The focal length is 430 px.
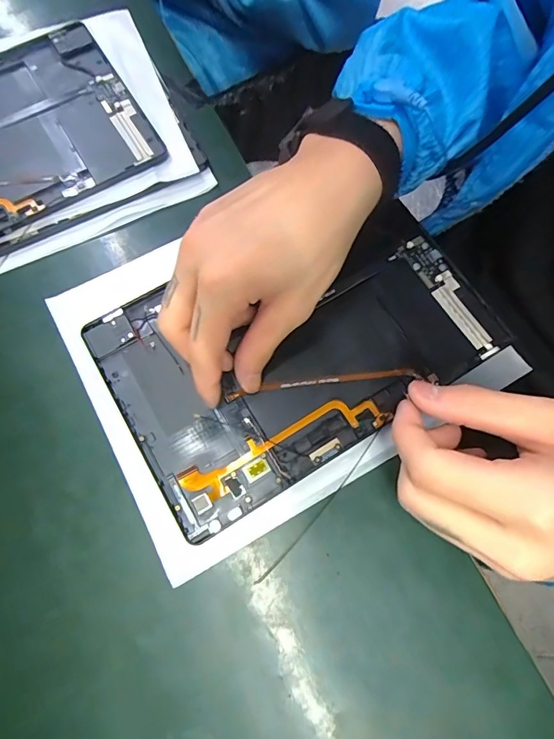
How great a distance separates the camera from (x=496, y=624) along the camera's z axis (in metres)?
0.234

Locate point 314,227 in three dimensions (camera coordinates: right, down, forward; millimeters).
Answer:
(18, -70, 212)

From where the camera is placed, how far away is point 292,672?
22.8 centimetres

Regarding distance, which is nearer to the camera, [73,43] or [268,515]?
[268,515]

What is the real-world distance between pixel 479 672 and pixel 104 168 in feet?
1.302

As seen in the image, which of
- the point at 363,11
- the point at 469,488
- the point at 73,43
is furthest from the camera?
the point at 363,11

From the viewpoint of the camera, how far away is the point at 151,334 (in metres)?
0.283

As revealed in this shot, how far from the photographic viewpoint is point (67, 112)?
0.331 m

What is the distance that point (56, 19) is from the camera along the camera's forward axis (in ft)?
1.197

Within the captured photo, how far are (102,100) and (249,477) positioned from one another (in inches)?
12.11

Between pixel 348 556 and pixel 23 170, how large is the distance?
34.4 centimetres

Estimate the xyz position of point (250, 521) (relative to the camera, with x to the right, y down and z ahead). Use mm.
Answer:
(-15, 87, 246)

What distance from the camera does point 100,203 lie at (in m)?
0.309

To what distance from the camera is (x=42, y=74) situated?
34.1cm

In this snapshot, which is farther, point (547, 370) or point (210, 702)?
point (547, 370)

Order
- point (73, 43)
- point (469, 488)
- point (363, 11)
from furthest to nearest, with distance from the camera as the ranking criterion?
point (363, 11) → point (73, 43) → point (469, 488)

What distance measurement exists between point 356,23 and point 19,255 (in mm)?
413

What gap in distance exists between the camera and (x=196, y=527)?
244 millimetres

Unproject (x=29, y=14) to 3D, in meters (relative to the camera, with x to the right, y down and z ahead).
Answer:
(-0.217, -0.311, 0.378)

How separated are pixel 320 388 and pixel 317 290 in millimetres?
69

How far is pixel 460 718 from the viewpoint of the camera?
0.227m

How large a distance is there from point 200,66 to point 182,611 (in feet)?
2.198

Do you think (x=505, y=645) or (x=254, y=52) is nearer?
(x=505, y=645)
